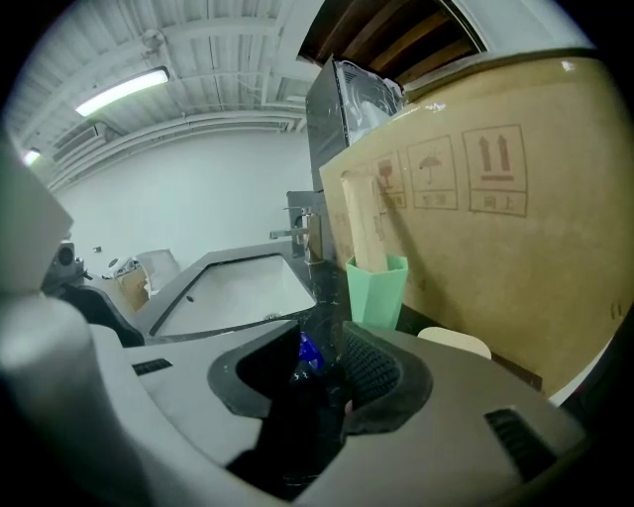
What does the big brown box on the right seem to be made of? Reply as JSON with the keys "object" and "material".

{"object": "big brown box", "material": "cardboard"}

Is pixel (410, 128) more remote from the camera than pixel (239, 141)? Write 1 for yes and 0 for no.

0

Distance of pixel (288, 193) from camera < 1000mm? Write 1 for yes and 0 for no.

0

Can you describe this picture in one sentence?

A gripper with dark-padded jaws reaches over a dark countertop with a white sink and faucet, a green cup holding a pale stick-like object, and a large brown box on the right.

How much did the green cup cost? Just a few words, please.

Can't tell from the photo.

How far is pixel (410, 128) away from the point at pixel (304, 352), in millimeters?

233mm.

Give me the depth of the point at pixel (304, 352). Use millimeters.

106mm.

